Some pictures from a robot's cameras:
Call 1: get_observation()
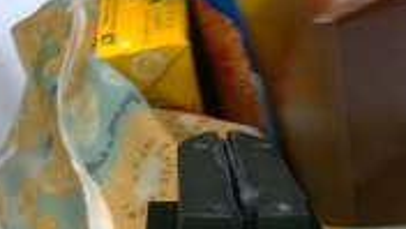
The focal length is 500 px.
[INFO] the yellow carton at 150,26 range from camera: 21.5 cm.
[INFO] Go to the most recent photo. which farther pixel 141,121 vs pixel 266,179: Pixel 141,121.
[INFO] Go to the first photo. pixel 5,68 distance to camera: 38.9 cm.
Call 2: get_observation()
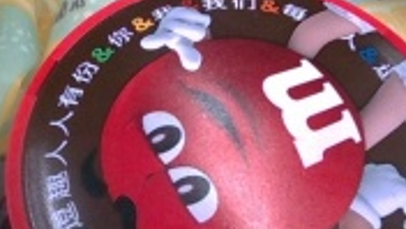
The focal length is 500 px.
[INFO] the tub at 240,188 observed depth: 7.1 cm.
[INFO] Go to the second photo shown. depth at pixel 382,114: 7.7 cm.
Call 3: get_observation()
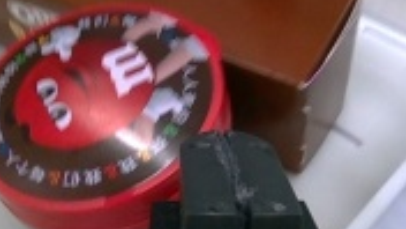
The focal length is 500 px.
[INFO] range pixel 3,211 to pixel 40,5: 8.0 cm.
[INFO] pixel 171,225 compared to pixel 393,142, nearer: Pixel 171,225.
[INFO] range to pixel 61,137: 11.3 cm.
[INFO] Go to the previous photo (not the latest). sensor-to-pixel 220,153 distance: 7.3 cm.
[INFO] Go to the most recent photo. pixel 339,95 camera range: 19.1 cm.
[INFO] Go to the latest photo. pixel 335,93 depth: 18.0 cm.
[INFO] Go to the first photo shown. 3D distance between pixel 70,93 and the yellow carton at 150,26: 4.4 cm.
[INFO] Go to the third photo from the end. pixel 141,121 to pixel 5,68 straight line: 25.3 cm.
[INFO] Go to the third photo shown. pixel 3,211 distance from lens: 19.2 cm.
